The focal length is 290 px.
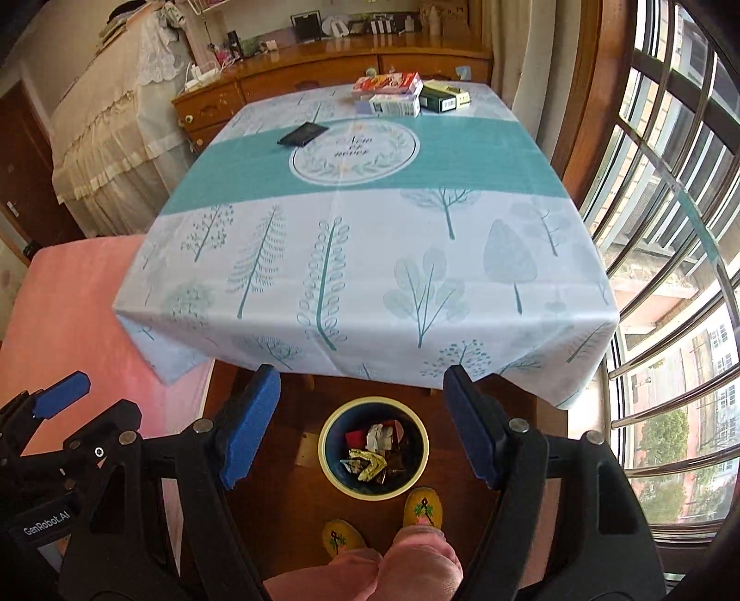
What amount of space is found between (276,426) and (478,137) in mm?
949

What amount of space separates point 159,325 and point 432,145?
47.4 centimetres

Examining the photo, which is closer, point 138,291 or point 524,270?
point 524,270

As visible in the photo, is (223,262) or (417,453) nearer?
(223,262)

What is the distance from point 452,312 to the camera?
24.3cm

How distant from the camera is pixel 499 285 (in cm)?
25.1

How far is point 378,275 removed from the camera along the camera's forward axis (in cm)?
27.5

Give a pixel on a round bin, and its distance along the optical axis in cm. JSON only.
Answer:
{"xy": [331, 476], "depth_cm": 52.3}

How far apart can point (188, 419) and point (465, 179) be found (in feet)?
2.37

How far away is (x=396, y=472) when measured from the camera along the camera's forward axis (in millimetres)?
617

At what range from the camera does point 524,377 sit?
34.9 centimetres

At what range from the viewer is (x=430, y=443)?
0.75 meters

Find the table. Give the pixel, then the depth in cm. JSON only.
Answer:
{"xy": [370, 241], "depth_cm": 30.0}

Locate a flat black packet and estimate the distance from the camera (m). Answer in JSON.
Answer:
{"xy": [303, 134], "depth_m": 0.447}

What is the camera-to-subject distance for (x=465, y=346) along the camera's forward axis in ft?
0.85

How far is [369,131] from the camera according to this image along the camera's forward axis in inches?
17.05

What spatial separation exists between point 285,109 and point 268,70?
0.35 metres

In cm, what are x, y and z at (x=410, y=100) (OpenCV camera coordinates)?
(8.6, -34.0, 42.4)

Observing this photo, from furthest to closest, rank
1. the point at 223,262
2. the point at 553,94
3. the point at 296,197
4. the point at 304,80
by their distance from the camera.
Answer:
1. the point at 304,80
2. the point at 553,94
3. the point at 296,197
4. the point at 223,262

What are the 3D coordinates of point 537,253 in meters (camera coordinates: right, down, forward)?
(0.189, -0.039, 0.264)
